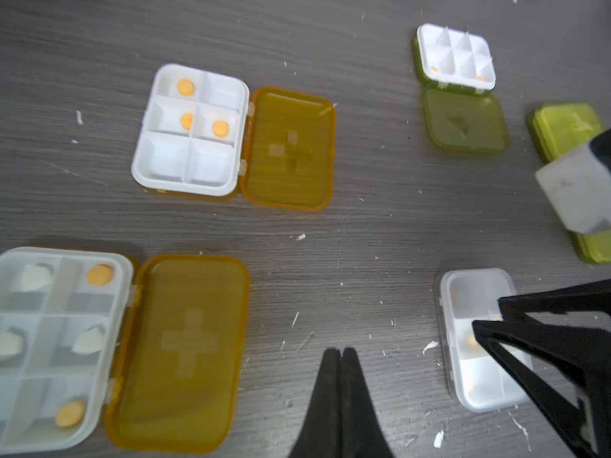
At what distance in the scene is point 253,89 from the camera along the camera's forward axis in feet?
0.752

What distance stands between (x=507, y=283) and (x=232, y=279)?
24.5cm

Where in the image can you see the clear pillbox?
(473, 302)

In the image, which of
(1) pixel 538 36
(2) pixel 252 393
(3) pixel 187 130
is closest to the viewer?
(2) pixel 252 393

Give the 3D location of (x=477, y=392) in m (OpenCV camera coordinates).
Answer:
(0.137, 0.122, 0.193)

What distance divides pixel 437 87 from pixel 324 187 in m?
0.180

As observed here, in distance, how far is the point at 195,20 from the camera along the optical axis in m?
0.235

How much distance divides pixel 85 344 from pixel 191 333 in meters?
0.055

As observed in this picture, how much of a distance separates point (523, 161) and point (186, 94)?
1.153 ft

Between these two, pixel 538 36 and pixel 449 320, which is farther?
pixel 538 36

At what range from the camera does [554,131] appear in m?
0.263

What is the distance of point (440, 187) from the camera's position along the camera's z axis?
240mm

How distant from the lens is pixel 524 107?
0.291 m

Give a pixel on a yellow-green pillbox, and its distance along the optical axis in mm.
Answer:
(455,55), 264 mm

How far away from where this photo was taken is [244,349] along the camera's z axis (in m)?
0.182

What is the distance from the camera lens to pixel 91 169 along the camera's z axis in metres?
0.193

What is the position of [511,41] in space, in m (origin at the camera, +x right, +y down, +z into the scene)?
(0.287, -0.244, 0.318)

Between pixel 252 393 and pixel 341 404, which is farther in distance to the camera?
pixel 252 393

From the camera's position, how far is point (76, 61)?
20.9cm
